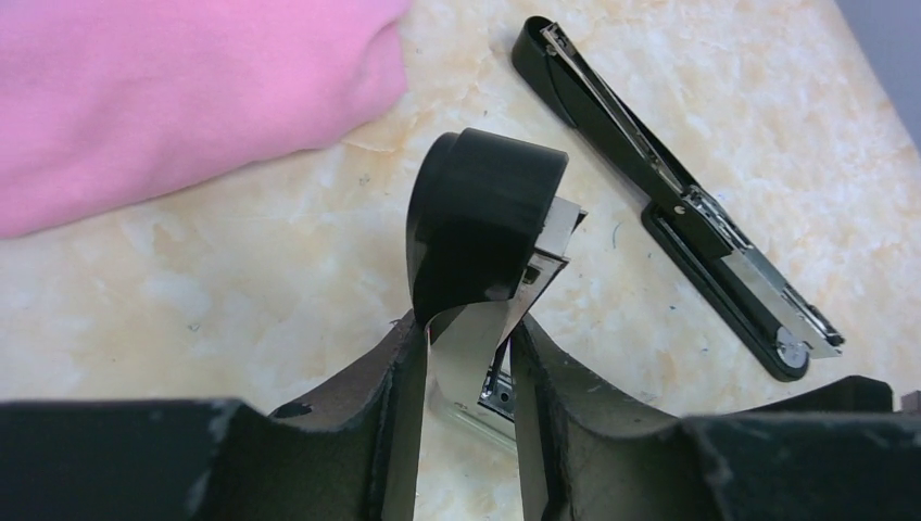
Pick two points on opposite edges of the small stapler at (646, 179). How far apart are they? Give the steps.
Physical size ≈ 28.7 cm
Endpoints: (517, 38), (809, 358)
Apparent size = √((809 − 517)² + (358 − 38)²) = 433 px
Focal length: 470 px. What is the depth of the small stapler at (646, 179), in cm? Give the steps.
Depth = focal length × physical size / apparent size = 470 × 28.7 / 433 = 31.2 cm
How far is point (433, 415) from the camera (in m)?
0.22
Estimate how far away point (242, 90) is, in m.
0.19
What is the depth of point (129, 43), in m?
0.17
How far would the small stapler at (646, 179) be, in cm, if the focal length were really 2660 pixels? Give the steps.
Depth = focal length × physical size / apparent size = 2660 × 28.7 / 433 = 176.3 cm
